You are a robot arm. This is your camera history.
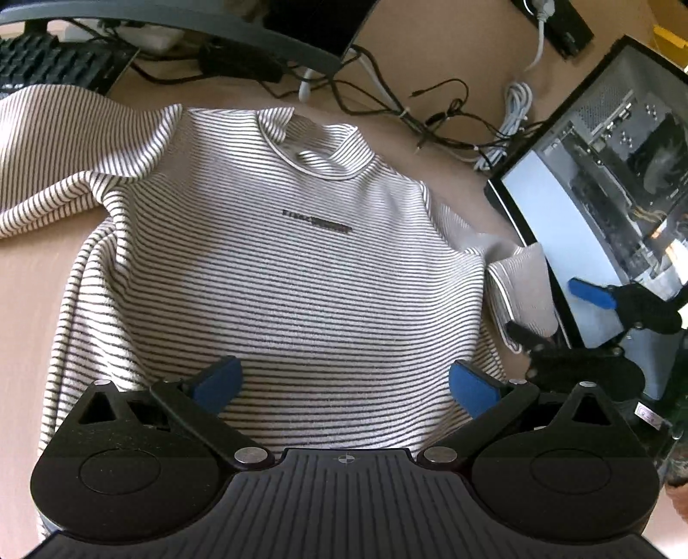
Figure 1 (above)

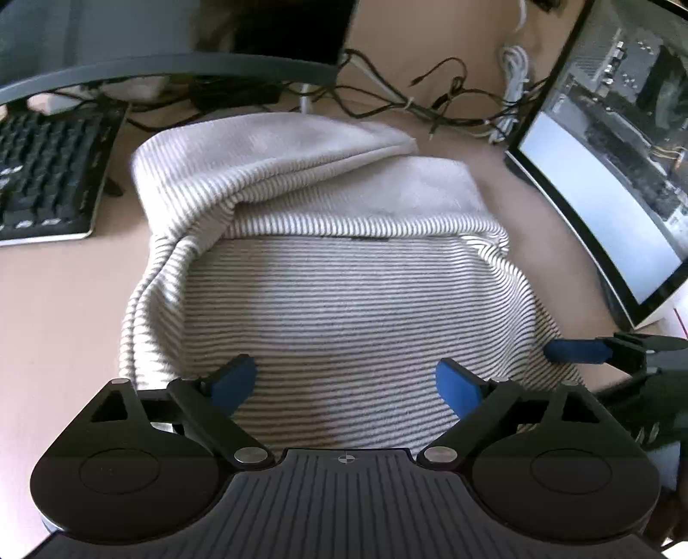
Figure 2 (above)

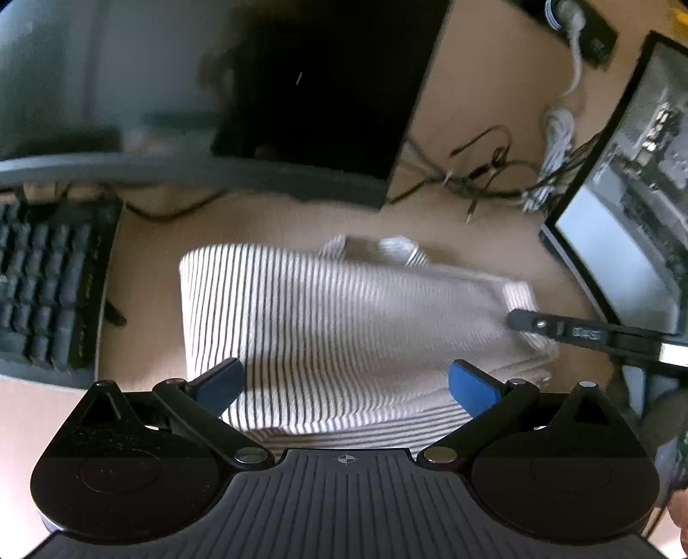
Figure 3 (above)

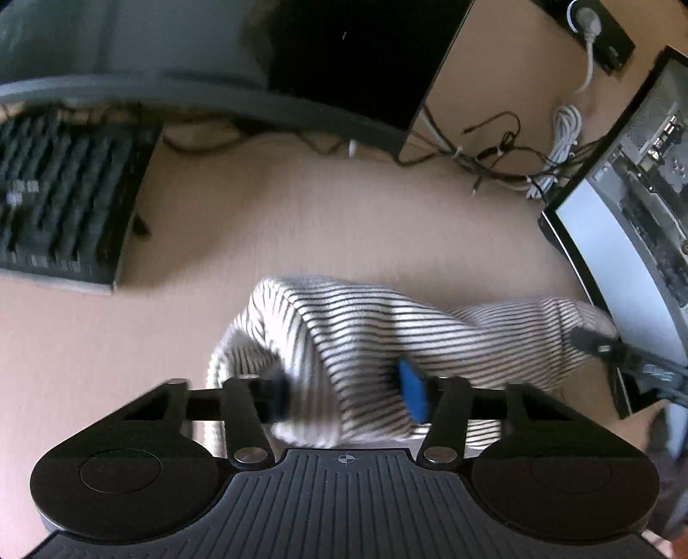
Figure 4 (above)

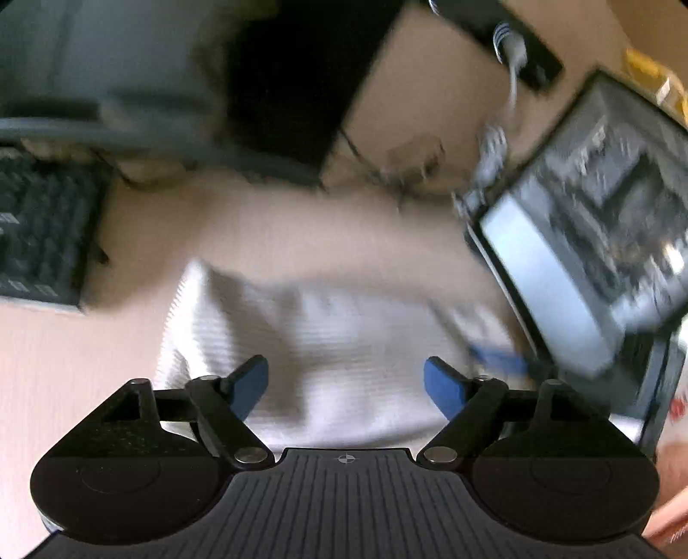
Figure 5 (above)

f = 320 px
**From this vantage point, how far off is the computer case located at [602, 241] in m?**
It's roughly 0.317 meters from the lens.

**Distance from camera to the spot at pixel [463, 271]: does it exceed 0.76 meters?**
Nope

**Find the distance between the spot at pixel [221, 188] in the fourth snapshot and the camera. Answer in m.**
The spot at pixel [221, 188] in the fourth snapshot sits about 0.247 meters away.

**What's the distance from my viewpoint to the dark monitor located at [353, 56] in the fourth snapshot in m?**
About 0.152 meters from the camera.

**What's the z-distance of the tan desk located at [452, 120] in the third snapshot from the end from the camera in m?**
It's roughly 0.344 meters from the lens.

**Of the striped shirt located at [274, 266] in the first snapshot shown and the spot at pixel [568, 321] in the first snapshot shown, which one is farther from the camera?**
Probably the spot at pixel [568, 321] in the first snapshot shown.

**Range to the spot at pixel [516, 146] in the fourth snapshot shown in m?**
That's 0.384 meters.

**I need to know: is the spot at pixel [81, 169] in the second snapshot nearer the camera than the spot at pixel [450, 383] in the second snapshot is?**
Nope

